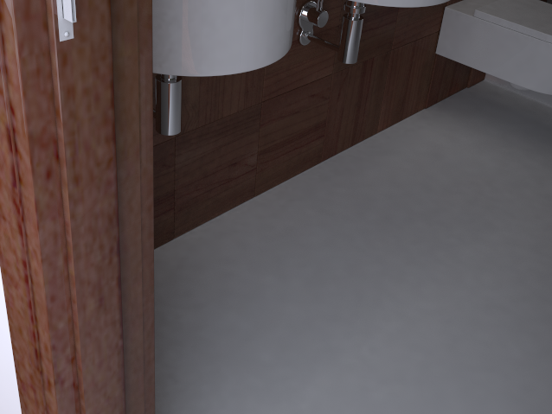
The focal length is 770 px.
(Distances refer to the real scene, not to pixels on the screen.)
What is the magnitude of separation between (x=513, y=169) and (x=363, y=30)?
723mm

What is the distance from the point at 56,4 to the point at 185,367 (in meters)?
1.17

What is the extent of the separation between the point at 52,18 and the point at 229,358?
1.19m

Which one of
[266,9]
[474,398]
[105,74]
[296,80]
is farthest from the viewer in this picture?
[296,80]

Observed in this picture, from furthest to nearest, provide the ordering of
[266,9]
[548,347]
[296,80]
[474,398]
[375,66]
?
[375,66]
[296,80]
[548,347]
[474,398]
[266,9]

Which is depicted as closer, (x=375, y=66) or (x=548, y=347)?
(x=548, y=347)

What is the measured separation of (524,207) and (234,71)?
4.49 feet

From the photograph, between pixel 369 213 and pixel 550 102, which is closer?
pixel 369 213

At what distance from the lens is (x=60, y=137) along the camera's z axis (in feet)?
2.48

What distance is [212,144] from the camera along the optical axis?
80.8 inches

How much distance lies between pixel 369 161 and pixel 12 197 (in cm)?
185

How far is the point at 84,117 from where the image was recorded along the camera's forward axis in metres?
0.76

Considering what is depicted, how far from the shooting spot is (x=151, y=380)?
3.64 ft

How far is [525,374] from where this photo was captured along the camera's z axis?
1780 mm

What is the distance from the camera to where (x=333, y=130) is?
8.15ft

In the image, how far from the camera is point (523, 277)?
209cm

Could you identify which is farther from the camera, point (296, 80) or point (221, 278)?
point (296, 80)

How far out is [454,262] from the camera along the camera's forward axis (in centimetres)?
212

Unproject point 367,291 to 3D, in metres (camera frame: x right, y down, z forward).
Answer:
(0.24, 0.22, 1.99)

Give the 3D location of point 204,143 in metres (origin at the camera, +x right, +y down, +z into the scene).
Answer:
(-0.19, -0.17, 2.03)

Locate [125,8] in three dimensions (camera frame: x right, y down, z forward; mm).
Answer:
(-150, -199, 778)

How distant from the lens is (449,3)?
269 centimetres

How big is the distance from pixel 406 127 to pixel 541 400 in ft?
4.26
